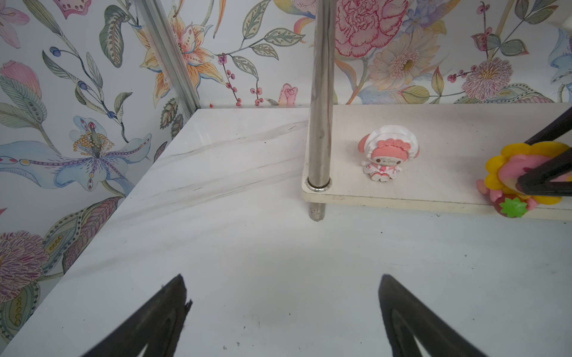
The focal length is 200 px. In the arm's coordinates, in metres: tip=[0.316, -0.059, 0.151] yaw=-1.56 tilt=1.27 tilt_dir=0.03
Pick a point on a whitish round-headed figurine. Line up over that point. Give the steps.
Whitish round-headed figurine: pixel (388, 152)
Where the gripper would land: (294, 342)
Gap right in the picture: about 0.104 m
Gap up in the picture: about 0.128 m
Picture right, in the arm's axes = (cos(yaw), sin(yaw)) = (cos(-1.56), sin(-1.56)) = (0.011, -1.000)
Picture up, in the arm's axes = (-sin(yaw), cos(yaw)) = (1.000, 0.011)
Move = gap right * picture right + gap up * picture up = 0.104 * (0.011, -1.000) + 0.128 * (1.000, 0.011) = (0.129, -0.103) m
Target = tip + move = (0.316, -0.059) + (0.129, -0.103) = (0.445, -0.162) m
Length of the move = sqrt(0.129^2 + (-0.103)^2) = 0.165 m
Lined up already (within 0.02 m)? 0.165 >= 0.02, so no
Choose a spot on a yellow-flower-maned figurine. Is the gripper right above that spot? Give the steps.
Yellow-flower-maned figurine: pixel (507, 173)
Where the gripper would land: (294, 342)
Gap right in the picture: about 0.199 m
Gap up in the picture: about 0.096 m
Picture right, in the arm's axes = (cos(yaw), sin(yaw)) = (cos(-1.56), sin(-1.56)) = (0.011, -1.000)
Picture up, in the arm's axes = (-sin(yaw), cos(yaw)) = (1.000, 0.011)
Move = gap right * picture right + gap up * picture up = 0.199 * (0.011, -1.000) + 0.096 * (1.000, 0.011) = (0.098, -0.198) m
Target = tip + move = (0.316, -0.059) + (0.098, -0.198) = (0.414, -0.257) m
Length of the move = sqrt(0.098^2 + (-0.198)^2) = 0.221 m
Lined up (within 0.02 m)? 0.221 >= 0.02, so no
